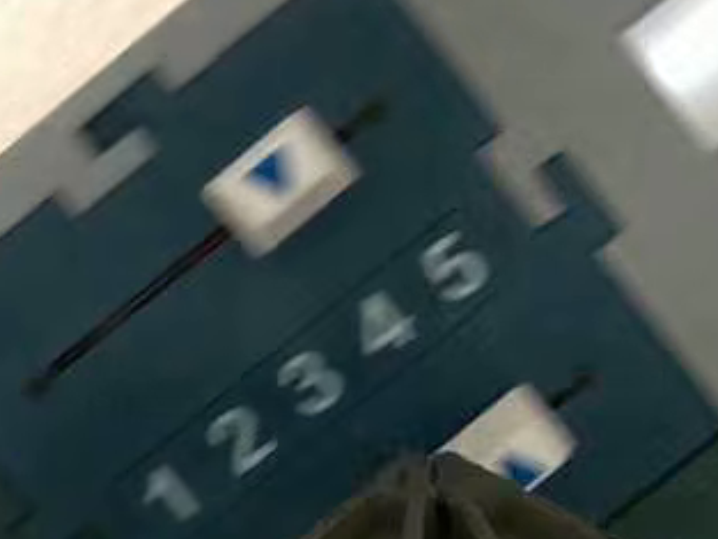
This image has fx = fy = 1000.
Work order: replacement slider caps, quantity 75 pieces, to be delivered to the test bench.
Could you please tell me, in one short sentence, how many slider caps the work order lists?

The work order lists 75 pieces.

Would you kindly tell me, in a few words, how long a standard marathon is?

About 42.2 kilometres

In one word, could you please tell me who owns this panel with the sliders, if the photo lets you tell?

Unknown

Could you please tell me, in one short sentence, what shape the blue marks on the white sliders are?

The blue marks are triangles.

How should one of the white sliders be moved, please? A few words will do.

Gently, along its slot

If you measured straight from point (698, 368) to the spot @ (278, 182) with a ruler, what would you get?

7.6 cm

